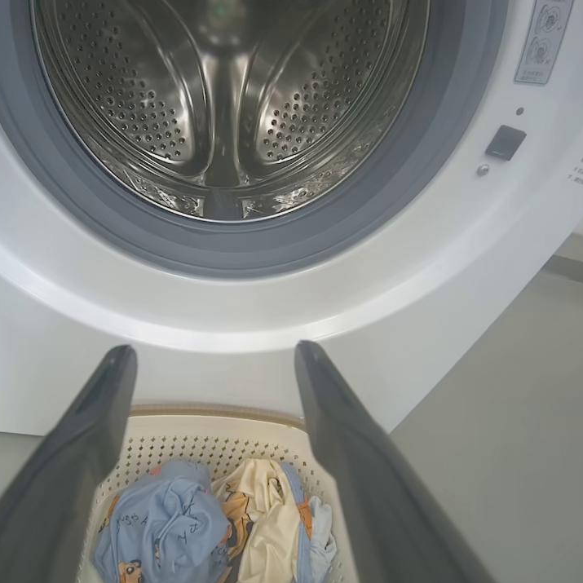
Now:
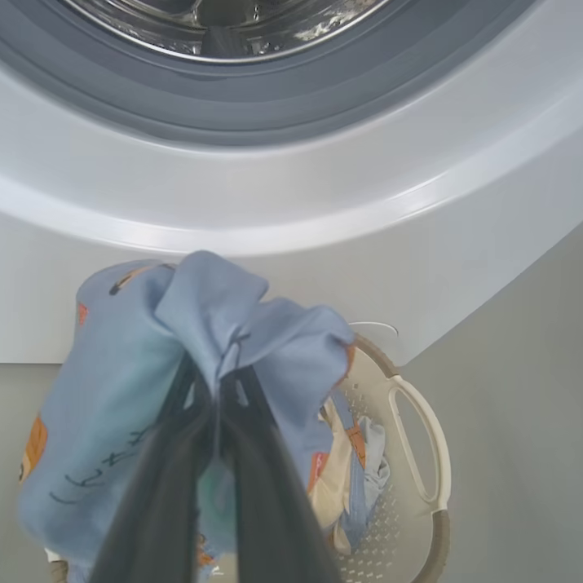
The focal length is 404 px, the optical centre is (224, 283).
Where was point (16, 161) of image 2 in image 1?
[73, 274]
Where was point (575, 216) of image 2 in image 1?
[463, 339]
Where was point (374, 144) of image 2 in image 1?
[314, 282]
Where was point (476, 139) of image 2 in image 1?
[382, 283]
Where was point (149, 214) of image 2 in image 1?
[157, 316]
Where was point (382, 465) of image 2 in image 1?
[329, 542]
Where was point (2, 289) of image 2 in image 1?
[34, 365]
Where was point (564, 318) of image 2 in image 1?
[503, 431]
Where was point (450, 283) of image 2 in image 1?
[382, 386]
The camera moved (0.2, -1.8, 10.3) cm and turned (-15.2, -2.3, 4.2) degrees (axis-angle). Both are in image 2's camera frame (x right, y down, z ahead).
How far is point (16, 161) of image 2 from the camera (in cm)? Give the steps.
In image 1: (73, 274)
Lens distortion: small
Corrected for the turn = (73, 274) rotated by (15.2, 2.3, -4.2) degrees = (82, 176)
Disparity in x = 82 - 16 = 66 px
Pixels from centre = 82 - 224 = -142 px
Depth = (focal length * move right - pixels from centre * move ahead) / disparity = (404 * 0.2 - (-142) * 10.3) / 66 = (80.8 - (-1462.6)) / 66 = 1543.4 / 66 = 23.4 cm
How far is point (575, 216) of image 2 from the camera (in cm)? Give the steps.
In image 1: (463, 339)
Lens distortion: too large to triangulate
Depth ~ 27.6 cm
